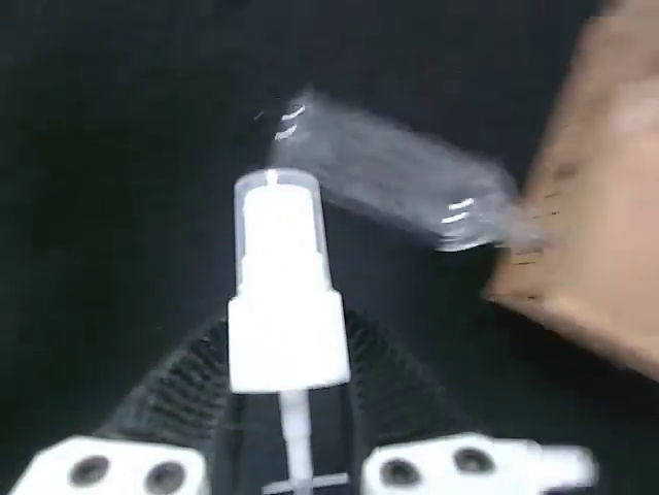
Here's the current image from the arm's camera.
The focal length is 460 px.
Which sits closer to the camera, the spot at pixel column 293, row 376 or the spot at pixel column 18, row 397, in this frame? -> The spot at pixel column 293, row 376 is closer.
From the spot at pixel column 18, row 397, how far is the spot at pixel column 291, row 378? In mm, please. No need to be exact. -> Somewhere around 162mm.
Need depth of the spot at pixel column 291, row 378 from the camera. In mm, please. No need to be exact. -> Approximately 100mm.
